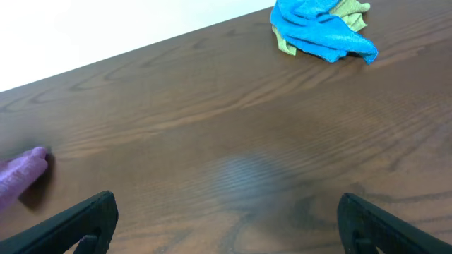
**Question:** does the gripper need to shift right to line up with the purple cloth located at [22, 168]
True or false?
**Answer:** false

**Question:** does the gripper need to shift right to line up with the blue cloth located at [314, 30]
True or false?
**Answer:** true

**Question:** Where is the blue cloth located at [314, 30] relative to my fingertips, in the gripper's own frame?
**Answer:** right: 6.6 inches, up: 2.2 inches and forward: 15.5 inches

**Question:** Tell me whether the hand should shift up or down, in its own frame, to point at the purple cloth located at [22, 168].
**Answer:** down

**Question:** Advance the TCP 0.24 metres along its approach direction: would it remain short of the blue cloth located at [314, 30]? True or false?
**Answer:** true

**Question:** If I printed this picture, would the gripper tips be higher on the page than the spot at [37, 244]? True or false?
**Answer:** true

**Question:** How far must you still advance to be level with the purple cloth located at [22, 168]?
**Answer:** about 9.2 inches

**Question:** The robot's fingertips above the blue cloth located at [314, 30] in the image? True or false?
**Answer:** false

